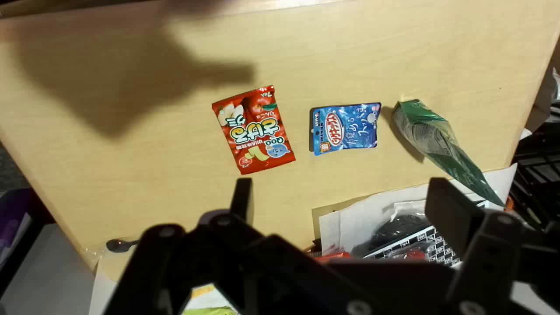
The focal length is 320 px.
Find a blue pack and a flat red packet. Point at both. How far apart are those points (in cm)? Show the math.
Blue pack: at (345, 128), depth ≈ 55.0 cm
Flat red packet: at (253, 129), depth ≈ 52.5 cm
Gap in the image plane ≈ 15.5 cm
Depth gap = 55.0 − 52.5 = 2.5 cm
Straight-line distance = √(gap in the image plane² + depth gap²) = √(15.5² + 2.5²) = 15.7 cm
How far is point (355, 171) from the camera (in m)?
0.61
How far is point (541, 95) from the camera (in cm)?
57.9
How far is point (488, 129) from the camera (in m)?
0.59
